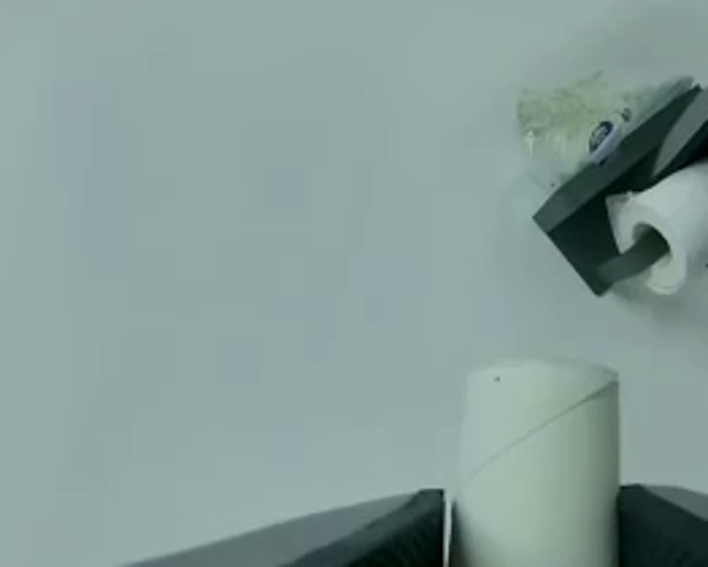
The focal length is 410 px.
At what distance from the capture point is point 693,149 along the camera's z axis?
20.7 cm

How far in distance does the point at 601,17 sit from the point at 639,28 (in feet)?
0.148

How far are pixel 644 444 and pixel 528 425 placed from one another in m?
0.345

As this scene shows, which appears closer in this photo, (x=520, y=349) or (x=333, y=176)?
(x=520, y=349)

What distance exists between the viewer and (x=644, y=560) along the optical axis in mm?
60

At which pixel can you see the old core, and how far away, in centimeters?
[531, 552], 7.3 centimeters

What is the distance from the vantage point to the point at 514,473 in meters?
0.077

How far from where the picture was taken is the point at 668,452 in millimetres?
295

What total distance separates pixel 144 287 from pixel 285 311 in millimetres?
157

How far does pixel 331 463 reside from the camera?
37.8cm

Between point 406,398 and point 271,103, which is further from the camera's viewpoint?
point 271,103

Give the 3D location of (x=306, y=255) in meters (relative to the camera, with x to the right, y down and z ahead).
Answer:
(-0.043, -0.026, 0.392)

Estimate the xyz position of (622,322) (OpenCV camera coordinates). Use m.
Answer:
(0.241, 0.037, 0.315)

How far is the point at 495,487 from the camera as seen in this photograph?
0.080m

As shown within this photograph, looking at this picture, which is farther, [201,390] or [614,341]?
[201,390]

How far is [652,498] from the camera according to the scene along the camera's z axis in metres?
0.063

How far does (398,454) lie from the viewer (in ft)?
1.189

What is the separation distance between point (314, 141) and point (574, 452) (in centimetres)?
37.5
